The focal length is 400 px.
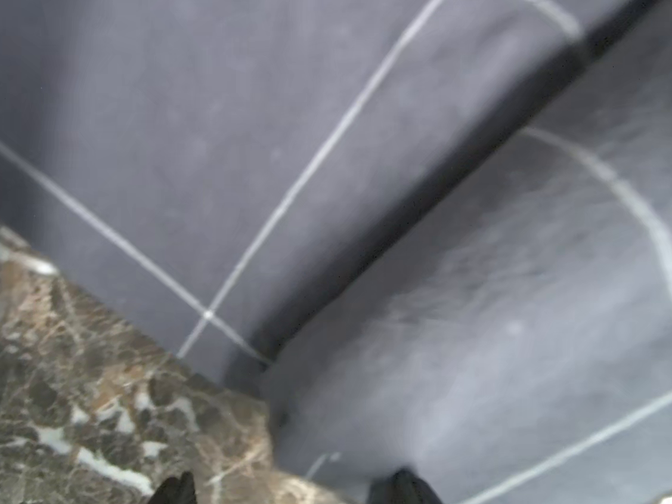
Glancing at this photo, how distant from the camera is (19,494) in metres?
0.114

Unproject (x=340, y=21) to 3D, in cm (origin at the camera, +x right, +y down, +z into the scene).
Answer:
(0.0, -4.1, 7.8)

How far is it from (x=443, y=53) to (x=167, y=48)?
0.177 ft

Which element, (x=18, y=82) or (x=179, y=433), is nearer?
(x=18, y=82)

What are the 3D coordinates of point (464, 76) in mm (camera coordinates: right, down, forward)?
(24, -32, 82)

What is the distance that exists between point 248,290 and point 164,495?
0.046 meters

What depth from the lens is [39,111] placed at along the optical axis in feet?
0.268

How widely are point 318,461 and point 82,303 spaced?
0.234 ft

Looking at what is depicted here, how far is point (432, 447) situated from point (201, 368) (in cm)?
6.2

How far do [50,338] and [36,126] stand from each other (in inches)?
2.08

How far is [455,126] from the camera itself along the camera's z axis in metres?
0.085

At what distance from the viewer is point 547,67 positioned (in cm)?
8.3

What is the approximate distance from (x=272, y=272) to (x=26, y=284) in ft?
0.213

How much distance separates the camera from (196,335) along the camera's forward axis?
10.3cm

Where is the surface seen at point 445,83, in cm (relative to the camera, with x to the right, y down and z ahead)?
(2.1, -3.1, 8.2)

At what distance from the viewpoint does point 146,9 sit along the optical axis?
2.99 inches

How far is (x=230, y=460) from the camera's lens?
0.117m

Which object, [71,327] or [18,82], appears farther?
[71,327]

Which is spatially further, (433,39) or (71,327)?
(71,327)

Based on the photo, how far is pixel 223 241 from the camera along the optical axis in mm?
94

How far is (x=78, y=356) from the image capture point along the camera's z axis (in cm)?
10.4
